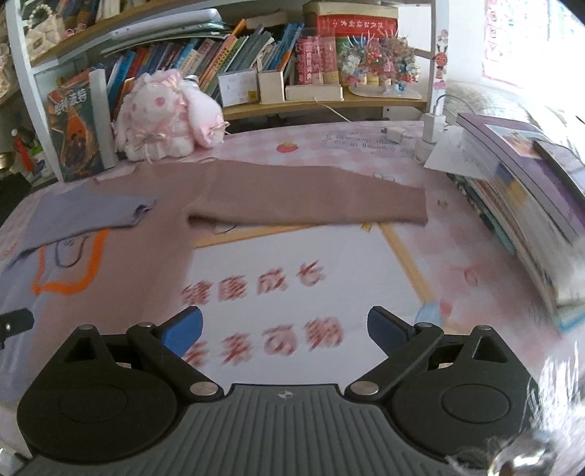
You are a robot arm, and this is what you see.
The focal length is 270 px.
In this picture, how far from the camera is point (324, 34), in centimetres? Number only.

46.9

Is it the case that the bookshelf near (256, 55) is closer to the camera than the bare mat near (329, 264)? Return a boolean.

False

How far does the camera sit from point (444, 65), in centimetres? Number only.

43.6

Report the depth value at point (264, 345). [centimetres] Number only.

20.7

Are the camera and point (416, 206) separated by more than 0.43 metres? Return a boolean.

False

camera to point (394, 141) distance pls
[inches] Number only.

17.5

